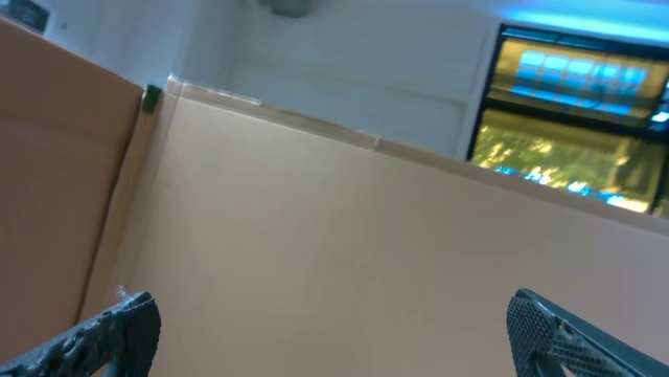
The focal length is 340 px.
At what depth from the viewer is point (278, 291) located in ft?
2.435

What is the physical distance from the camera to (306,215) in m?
0.741

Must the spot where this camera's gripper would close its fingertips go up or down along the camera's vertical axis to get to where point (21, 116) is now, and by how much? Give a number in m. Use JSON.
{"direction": "up", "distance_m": 0.145}

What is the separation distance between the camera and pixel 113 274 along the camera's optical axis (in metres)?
0.758

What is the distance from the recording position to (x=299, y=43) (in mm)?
2607

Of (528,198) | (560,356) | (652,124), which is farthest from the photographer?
(652,124)

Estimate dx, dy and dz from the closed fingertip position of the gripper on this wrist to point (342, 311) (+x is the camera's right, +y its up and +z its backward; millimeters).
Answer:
(16, -227, -628)

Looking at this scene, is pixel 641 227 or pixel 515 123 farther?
pixel 515 123

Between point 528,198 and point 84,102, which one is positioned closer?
point 84,102

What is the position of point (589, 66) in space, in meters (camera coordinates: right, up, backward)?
(1.648, 0.797, -2.180)

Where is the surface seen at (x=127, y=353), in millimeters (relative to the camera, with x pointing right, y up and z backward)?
(-52, -41, -84)

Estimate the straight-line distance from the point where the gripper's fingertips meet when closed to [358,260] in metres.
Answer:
0.641

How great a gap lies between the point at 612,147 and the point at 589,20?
80.5 centimetres

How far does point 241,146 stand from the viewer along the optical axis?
2.512ft

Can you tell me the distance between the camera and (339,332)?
722 mm

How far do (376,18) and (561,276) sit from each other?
2267 millimetres

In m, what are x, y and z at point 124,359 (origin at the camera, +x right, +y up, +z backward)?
(-0.053, -0.043, -0.084)

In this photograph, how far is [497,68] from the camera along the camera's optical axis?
2.291m

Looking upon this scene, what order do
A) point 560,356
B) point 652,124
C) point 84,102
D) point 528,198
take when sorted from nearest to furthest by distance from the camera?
point 560,356 < point 84,102 < point 528,198 < point 652,124

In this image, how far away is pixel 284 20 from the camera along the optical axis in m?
2.659

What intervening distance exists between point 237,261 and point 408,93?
1.930 meters

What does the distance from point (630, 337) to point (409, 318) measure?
1.392ft

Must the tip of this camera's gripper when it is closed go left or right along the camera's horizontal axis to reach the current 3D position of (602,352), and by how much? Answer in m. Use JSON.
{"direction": "right", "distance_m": 0.053}

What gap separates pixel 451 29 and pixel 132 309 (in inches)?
102.89

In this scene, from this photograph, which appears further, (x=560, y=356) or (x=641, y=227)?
(x=641, y=227)

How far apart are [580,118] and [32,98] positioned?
8.811 feet

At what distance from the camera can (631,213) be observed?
2.180ft
